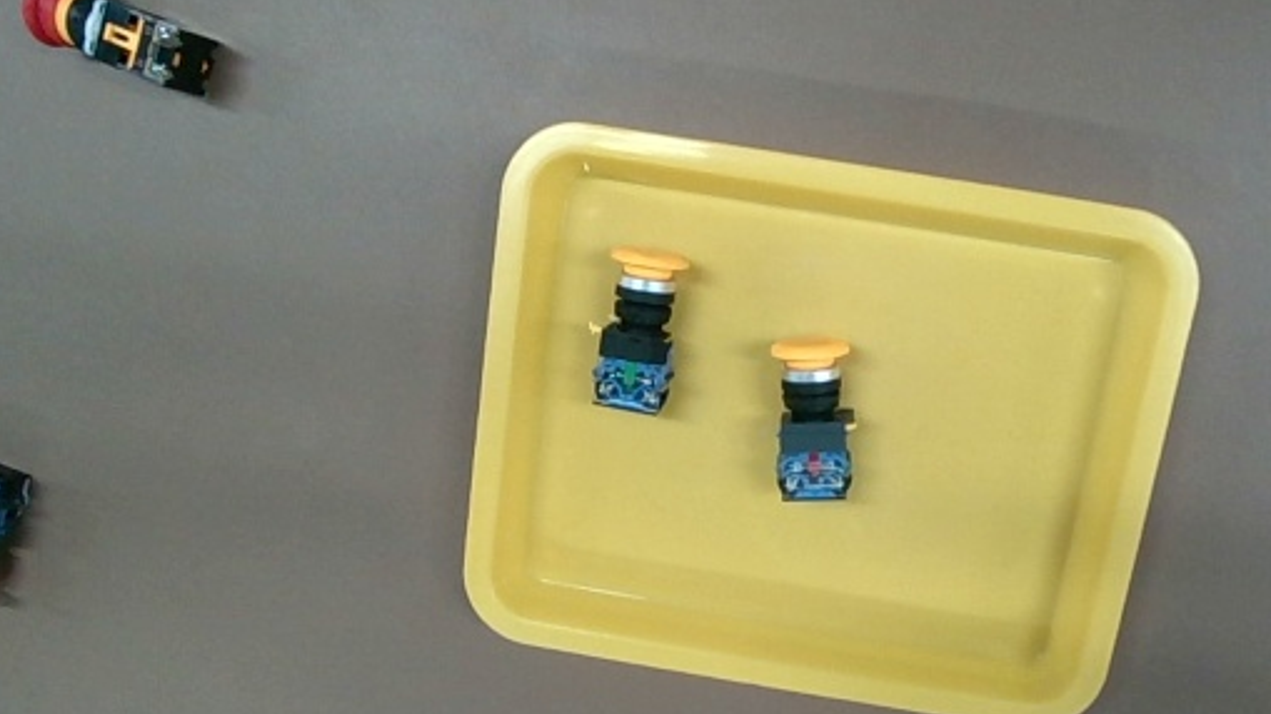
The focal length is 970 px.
(1) Work out the camera-relative left/right, up/down and forward/back move that takes the yellow-orange cap @ x=815, y=350 to the spot where the shallow yellow plastic tray @ x=1015, y=320 is.
a) right by 10.1 centimetres, then up by 1.7 centimetres, then forward by 2.1 centimetres
b) left by 10.1 centimetres, then up by 1.7 centimetres, then forward by 2.1 centimetres
Solution: a) right by 10.1 centimetres, then up by 1.7 centimetres, then forward by 2.1 centimetres
(2) Compared with 70 centimetres, is the shallow yellow plastic tray @ x=1015, y=320 wider?
a) No
b) Yes
Solution: a) No
